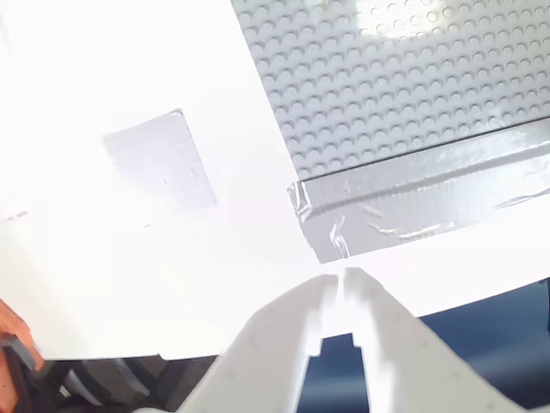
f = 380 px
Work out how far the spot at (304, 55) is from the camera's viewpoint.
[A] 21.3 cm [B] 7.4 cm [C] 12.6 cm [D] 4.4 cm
[A] 21.3 cm
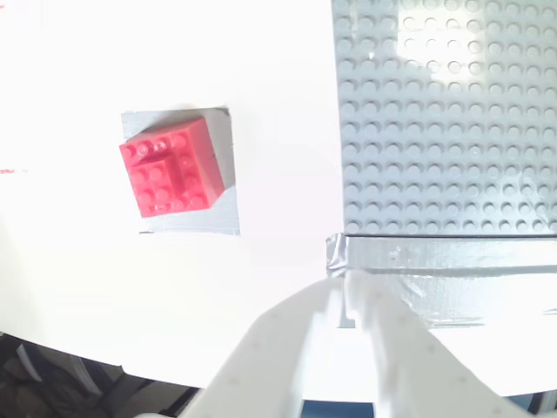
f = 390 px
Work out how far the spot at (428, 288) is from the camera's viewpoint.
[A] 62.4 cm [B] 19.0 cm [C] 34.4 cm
[B] 19.0 cm
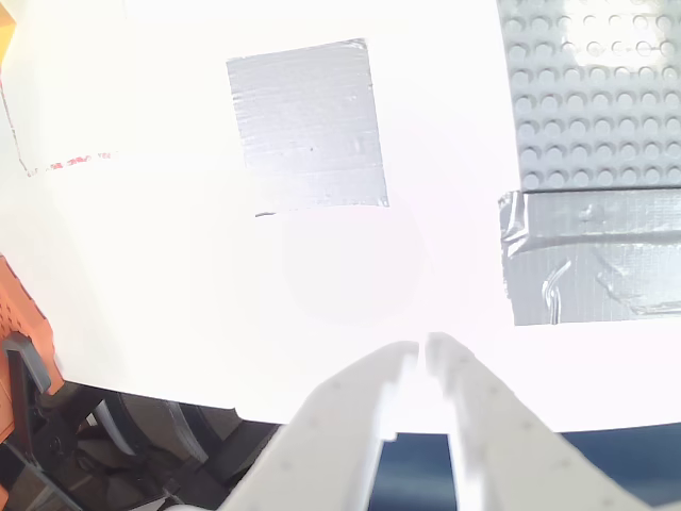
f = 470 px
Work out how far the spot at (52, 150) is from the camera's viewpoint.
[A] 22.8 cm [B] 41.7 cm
[A] 22.8 cm
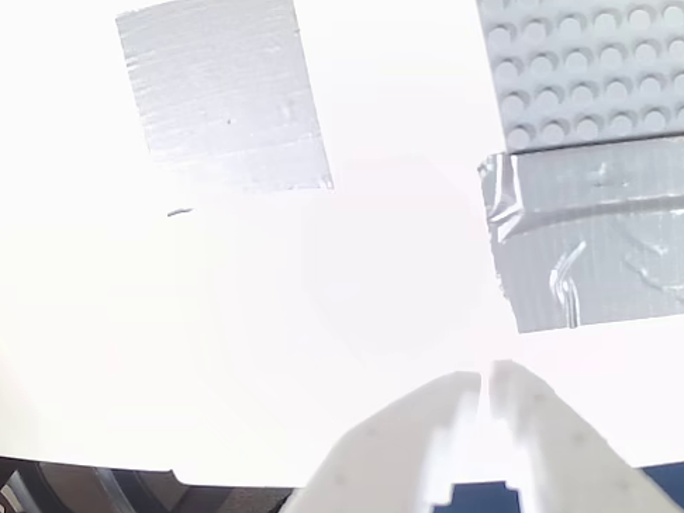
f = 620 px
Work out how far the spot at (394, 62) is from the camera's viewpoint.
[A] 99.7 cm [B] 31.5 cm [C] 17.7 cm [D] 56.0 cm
[C] 17.7 cm
